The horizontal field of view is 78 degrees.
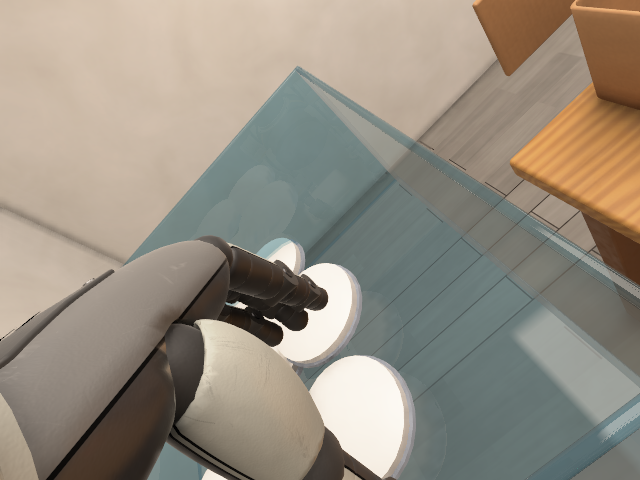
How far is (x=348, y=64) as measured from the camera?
1.62 meters

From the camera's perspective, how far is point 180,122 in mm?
1519

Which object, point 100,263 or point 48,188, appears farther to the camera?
point 100,263

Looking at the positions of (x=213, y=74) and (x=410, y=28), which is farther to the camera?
(x=410, y=28)

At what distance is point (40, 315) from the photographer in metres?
0.07

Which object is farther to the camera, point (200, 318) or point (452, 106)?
point (452, 106)

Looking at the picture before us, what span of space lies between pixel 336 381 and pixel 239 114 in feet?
4.17

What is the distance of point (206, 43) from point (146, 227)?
0.79m

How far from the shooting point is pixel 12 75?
1268 mm

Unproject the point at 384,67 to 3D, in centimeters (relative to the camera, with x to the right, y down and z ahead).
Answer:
(27.6, -73.8, 168.0)

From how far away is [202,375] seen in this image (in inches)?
2.80

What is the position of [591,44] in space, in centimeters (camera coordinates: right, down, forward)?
(34.2, -24.6, 49.5)

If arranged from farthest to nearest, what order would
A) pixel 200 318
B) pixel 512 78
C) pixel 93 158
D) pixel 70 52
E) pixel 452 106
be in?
1. pixel 452 106
2. pixel 512 78
3. pixel 93 158
4. pixel 70 52
5. pixel 200 318

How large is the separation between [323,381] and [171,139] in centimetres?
126.4

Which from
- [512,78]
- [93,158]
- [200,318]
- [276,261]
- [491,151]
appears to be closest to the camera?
[200,318]

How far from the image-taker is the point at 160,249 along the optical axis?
0.10 metres

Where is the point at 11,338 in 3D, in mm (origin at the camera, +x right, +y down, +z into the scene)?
(-50, 16, 63)

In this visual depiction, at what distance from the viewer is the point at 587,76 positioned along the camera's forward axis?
1.48 meters

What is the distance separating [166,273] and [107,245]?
5.989 ft

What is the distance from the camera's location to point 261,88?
1.55m

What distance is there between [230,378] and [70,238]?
1.84m

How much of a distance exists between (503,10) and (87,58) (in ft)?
4.24

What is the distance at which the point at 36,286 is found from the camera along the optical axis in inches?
51.67
